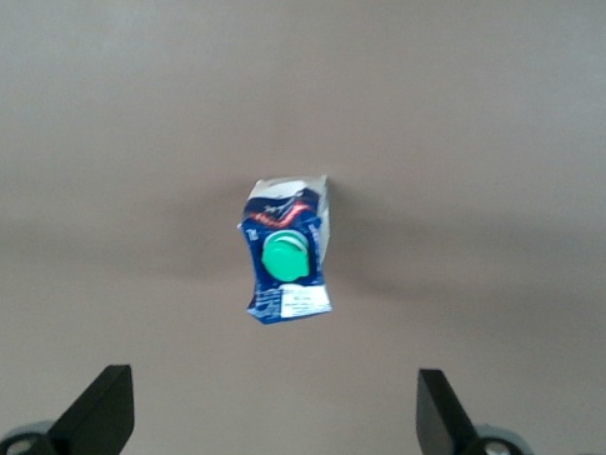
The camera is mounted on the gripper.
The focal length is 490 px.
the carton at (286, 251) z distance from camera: 33.7 cm.
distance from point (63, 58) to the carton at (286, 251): 35.3 cm.
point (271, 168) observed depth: 52.2 cm.
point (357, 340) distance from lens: 56.8 cm.
